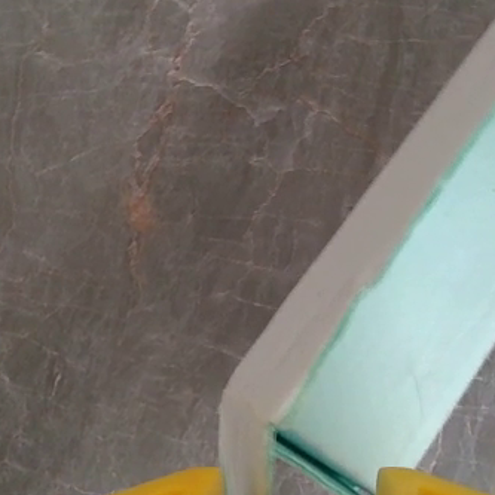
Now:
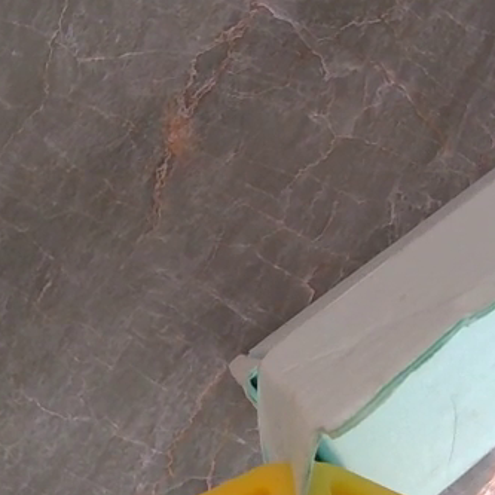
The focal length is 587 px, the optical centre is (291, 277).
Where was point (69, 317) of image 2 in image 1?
[83, 402]
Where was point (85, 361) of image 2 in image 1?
[108, 438]
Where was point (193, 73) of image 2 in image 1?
[138, 155]
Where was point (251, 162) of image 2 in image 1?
[210, 218]
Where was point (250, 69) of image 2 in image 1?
[187, 137]
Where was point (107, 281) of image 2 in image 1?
[109, 360]
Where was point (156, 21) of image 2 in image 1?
[94, 121]
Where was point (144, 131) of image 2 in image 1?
[108, 218]
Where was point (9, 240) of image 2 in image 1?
[14, 347]
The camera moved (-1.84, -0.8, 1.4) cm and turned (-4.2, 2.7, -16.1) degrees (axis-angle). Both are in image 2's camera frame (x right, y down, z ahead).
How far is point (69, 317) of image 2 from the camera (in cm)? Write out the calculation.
Match in image 1: (83, 402)
Lens distortion: small
With the camera's turn undone = (83, 402) rotated by (4.2, -2.7, 16.1) degrees = (33, 293)
Parallax in x = 33 − 69 = -36 px
Pixels from centre = 33 − 291 = -258 px
Depth = (focal length × move right − pixels from centre × move ahead) / parallax = (587 × (-1.84) − (-258) × 1.4) / (-36) = (-1080.08 − (-361.2)) / (-36) = -718.88 / (-36) = 20.0 cm
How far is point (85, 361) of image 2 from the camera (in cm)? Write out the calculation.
Match in image 1: (108, 438)
Lens distortion: small
With the camera's turn undone = (108, 438) rotated by (4.2, -2.7, 16.1) degrees = (48, 335)
Parallax in x = 48 − 85 = -37 px
Pixels from centre = 48 − 291 = -243 px
Depth = (focal length × move right − pixels from centre × move ahead) / parallax = (587 × (-1.84) − (-243) × 1.4) / (-37) = (-1080.08 − (-340.2)) / (-37) = -739.88 / (-37) = 20.0 cm
